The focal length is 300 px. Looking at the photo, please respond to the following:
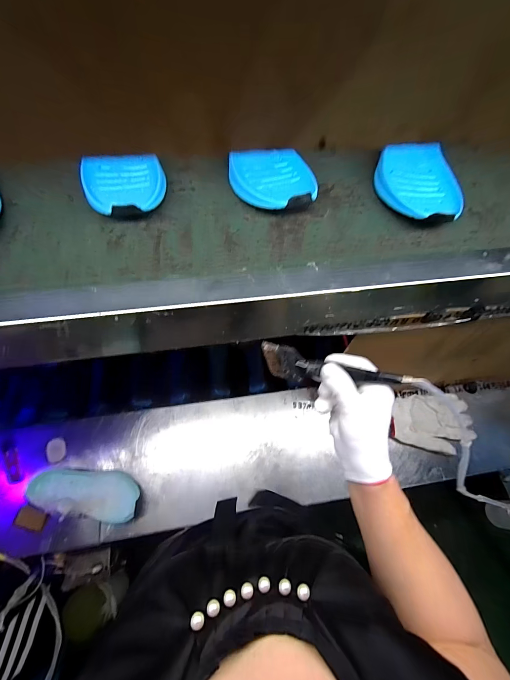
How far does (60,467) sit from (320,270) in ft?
2.018

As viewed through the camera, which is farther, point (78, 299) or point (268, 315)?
point (268, 315)

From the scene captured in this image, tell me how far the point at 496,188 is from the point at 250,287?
384 millimetres

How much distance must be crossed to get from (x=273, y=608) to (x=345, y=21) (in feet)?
3.027

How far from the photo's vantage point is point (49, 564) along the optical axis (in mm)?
508

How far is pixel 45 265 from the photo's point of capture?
1.069 feet

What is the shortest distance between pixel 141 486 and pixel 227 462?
17.6cm

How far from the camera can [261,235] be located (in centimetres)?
36.2

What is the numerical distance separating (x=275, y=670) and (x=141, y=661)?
9.3 centimetres

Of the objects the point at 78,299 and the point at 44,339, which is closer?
the point at 78,299

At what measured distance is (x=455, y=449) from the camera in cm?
64.6

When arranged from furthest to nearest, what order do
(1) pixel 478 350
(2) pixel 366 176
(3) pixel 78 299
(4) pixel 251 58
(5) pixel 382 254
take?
(4) pixel 251 58 → (1) pixel 478 350 → (2) pixel 366 176 → (5) pixel 382 254 → (3) pixel 78 299

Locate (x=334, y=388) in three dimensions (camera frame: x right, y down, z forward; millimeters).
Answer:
(81, 49, 304)

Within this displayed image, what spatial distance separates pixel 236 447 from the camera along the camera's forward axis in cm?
63.7

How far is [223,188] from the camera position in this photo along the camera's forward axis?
1.295 feet

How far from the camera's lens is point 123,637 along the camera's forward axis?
0.753 ft

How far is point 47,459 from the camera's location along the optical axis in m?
0.598

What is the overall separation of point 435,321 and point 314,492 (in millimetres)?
413

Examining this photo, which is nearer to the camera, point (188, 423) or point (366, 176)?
point (366, 176)

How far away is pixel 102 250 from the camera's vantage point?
0.341 meters

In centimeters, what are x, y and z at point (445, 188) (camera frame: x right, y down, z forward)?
(24.5, -19.5, 38.6)

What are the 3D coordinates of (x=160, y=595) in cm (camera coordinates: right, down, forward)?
(-7.9, 21.5, 25.2)

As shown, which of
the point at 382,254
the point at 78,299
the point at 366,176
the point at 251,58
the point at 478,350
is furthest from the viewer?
the point at 251,58
